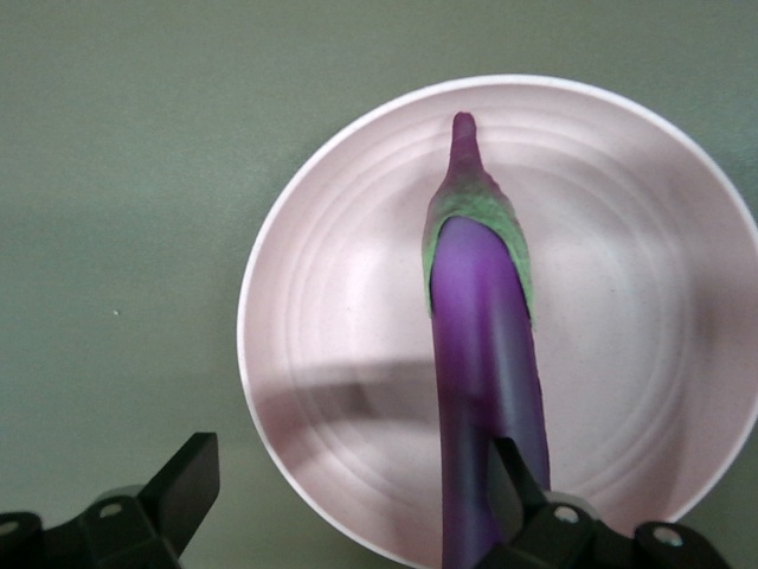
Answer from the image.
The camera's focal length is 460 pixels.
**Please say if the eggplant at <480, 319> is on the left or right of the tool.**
right

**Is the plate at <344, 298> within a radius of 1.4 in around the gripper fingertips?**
no

